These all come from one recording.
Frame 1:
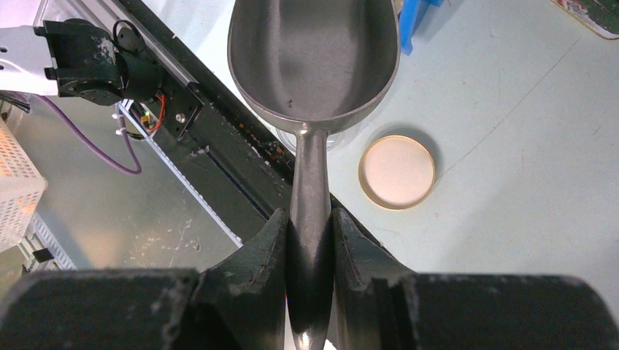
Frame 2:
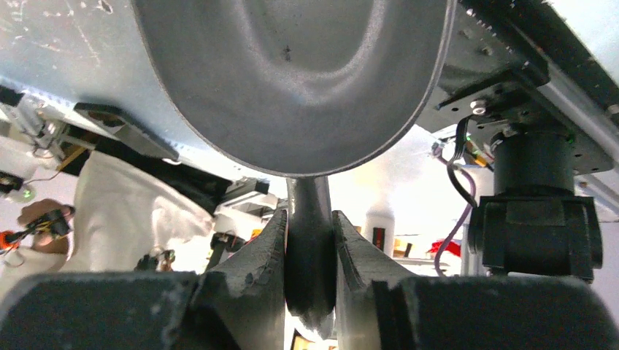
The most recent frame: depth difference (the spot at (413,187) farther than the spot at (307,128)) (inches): 15.9
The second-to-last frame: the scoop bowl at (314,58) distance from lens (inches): 6.5
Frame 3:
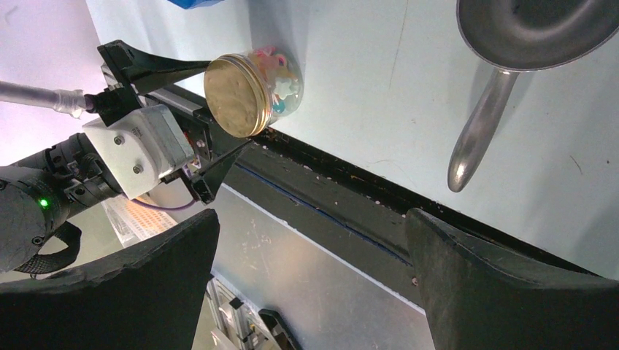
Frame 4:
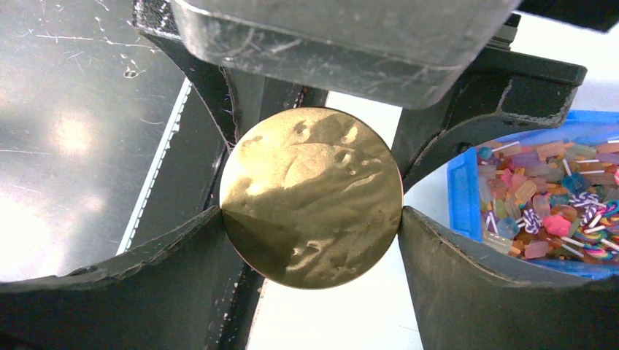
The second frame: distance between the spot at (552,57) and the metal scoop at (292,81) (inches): 9.6
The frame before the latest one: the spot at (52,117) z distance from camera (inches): 27.4
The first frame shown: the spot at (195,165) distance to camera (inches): 18.7
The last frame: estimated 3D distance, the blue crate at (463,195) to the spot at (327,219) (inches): 9.5
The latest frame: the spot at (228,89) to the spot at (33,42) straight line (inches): 14.6
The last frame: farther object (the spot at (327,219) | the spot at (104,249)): spot at (104,249)
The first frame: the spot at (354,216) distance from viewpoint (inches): 15.4
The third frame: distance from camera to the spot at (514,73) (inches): 7.4
